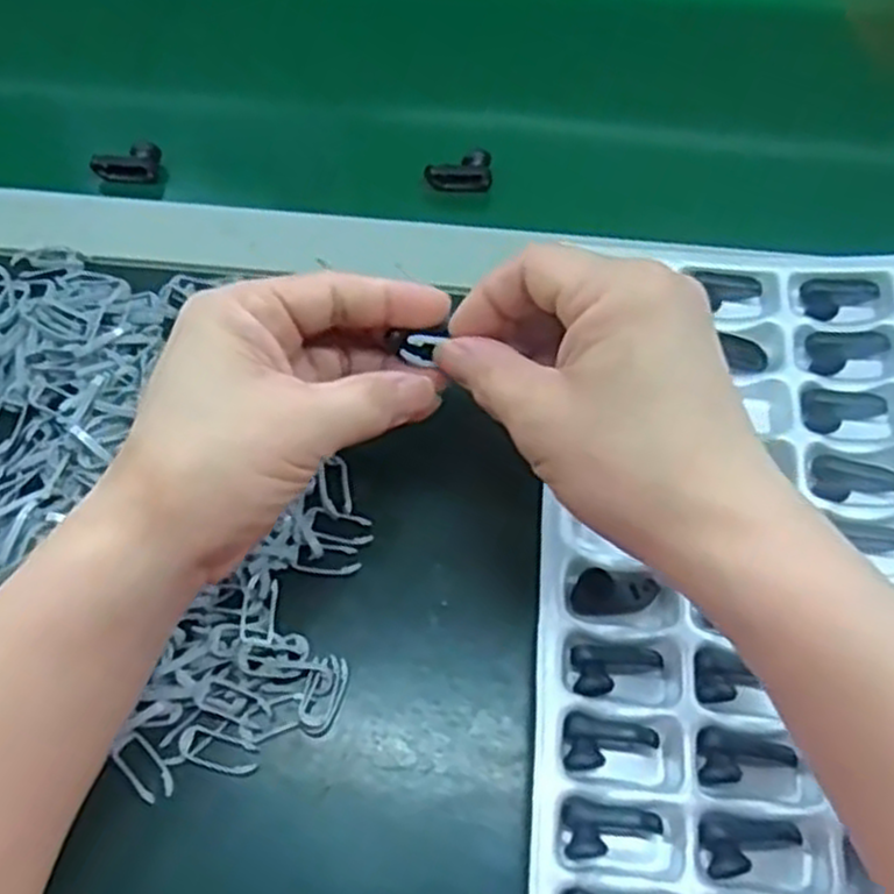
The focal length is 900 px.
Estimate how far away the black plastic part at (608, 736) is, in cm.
34.1
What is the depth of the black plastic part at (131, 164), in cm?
48.9
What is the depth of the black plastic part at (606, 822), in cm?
32.9
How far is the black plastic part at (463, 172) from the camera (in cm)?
48.3
